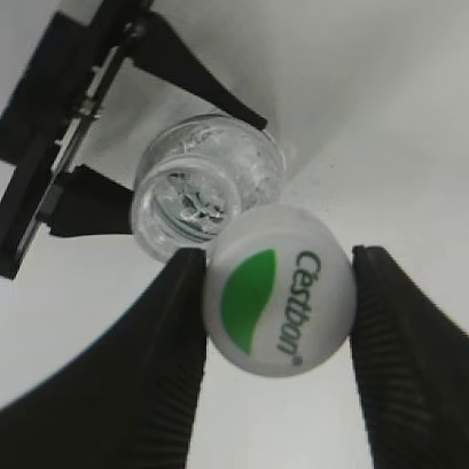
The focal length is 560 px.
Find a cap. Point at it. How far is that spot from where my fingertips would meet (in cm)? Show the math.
Where the fingertips would meet: pixel (281, 291), depth ~ 12.1 cm
Cap: pixel (279, 290), depth ~ 10.8 cm
Ahead = object depth - fingertip depth = 10.8 - 12.1 = -1.3 cm
Right of the fingertips ~ 0.0 cm
Down from the fingertips ~ -0.3 cm
Distance = sqrt(ahead**2 + right**2 + down**2) = sqrt((-1.3)**2 + 0.0**2 + (-0.3)**2) = 1.3 cm
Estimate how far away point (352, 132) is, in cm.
30.9
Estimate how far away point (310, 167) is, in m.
0.312
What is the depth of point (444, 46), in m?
0.305
